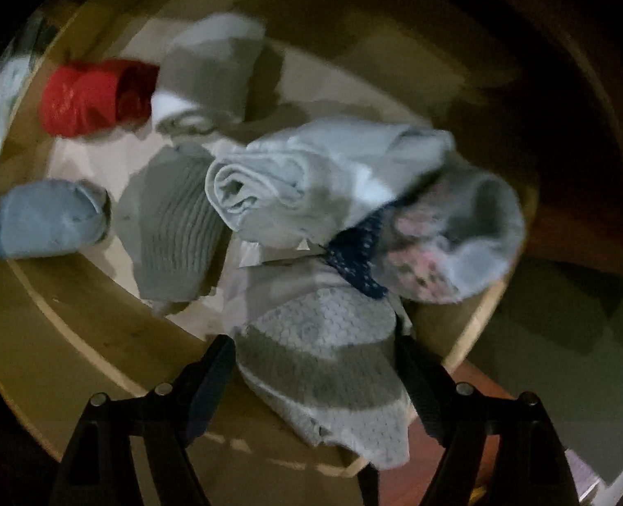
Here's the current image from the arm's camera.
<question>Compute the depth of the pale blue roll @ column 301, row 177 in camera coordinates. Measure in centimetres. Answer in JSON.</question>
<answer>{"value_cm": 8.9}</answer>
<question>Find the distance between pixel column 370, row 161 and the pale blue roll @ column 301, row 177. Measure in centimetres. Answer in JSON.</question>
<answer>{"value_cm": 2.6}</answer>
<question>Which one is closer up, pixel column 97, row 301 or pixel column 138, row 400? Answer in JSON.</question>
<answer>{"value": "pixel column 138, row 400"}</answer>
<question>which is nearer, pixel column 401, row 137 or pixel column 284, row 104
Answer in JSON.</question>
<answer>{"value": "pixel column 401, row 137"}</answer>
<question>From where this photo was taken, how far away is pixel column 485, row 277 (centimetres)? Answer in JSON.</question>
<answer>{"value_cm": 7.3}</answer>
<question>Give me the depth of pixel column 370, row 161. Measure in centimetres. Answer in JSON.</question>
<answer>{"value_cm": 8.8}</answer>
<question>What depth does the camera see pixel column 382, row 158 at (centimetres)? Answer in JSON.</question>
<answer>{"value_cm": 8.7}</answer>
